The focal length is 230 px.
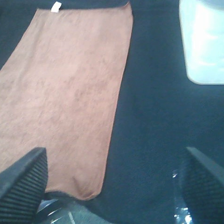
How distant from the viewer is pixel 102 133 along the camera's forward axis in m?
0.462

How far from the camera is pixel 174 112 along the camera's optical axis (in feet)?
1.543

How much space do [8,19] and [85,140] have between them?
0.529 meters

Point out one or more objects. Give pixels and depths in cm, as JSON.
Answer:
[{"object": "white bin", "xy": [221, 42], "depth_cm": 40.8}]

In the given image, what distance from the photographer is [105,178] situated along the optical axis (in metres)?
0.412

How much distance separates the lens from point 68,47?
0.623 m

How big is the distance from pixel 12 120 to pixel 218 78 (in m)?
0.444

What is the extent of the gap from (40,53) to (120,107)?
0.287m

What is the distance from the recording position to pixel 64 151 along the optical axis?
0.450 metres

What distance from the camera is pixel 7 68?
0.607 m

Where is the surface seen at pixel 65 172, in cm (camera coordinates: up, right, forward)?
(-10.8, -8.3, 42.6)

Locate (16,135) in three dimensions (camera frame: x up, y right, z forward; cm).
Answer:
(-4.7, -19.6, 48.6)

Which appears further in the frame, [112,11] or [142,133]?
[112,11]

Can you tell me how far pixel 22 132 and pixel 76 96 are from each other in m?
0.136

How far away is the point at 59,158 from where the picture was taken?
44.4 cm

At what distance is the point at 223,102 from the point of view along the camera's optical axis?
0.471 m

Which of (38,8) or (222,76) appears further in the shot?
(38,8)
